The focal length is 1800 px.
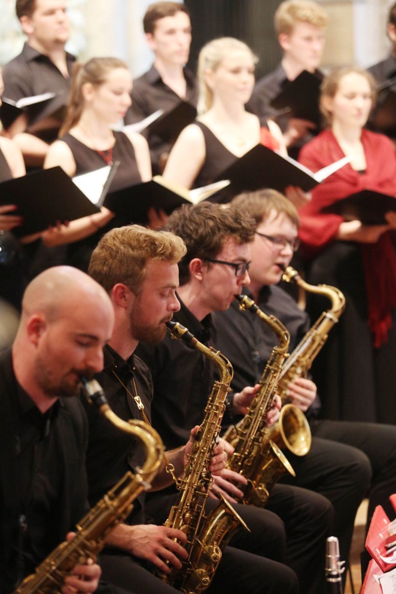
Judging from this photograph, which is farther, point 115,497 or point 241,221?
point 241,221

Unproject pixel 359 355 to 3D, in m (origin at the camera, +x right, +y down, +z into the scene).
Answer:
(0.81, 0.30, 9.05)

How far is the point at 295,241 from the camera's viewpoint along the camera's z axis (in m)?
8.02

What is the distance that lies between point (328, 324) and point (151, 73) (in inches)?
105

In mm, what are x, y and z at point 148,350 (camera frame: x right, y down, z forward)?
(-164, 179, 5984)

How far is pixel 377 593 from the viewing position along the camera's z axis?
4492 mm

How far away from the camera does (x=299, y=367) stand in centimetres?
756

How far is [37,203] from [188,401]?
3.92 ft

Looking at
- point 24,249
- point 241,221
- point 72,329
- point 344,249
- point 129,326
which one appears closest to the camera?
point 72,329

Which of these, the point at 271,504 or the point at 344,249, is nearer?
the point at 271,504

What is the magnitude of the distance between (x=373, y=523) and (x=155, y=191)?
253 cm

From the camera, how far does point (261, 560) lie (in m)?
5.61

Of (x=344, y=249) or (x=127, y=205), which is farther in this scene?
(x=344, y=249)

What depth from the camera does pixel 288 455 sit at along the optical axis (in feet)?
23.7

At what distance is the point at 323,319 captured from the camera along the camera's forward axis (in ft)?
26.7

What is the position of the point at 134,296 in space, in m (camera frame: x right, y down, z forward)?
(-0.19, 0.00, 5.24)

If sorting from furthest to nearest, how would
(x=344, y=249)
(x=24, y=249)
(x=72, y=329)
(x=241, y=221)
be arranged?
(x=344, y=249) > (x=24, y=249) > (x=241, y=221) > (x=72, y=329)

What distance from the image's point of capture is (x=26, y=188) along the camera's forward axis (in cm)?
668

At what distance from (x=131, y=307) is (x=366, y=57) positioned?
945cm

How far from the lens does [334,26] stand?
1455 centimetres

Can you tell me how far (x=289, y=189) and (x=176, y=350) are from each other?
2613mm

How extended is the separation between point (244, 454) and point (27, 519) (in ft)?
8.42

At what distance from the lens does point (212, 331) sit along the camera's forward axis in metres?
6.73
